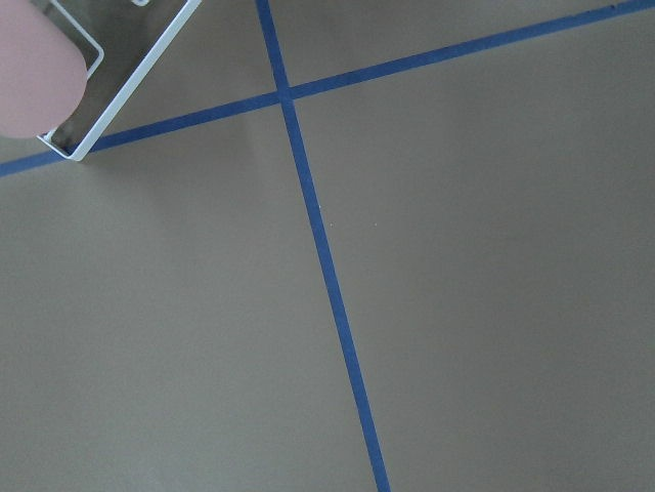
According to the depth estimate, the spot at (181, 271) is 37.5 centimetres from the camera.
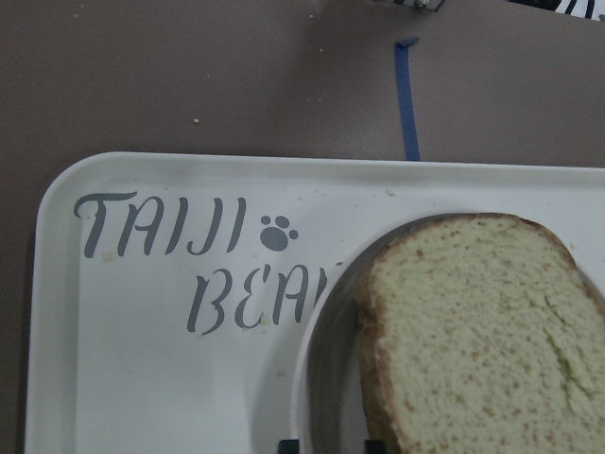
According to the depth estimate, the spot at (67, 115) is 21.7 centimetres from the camera.
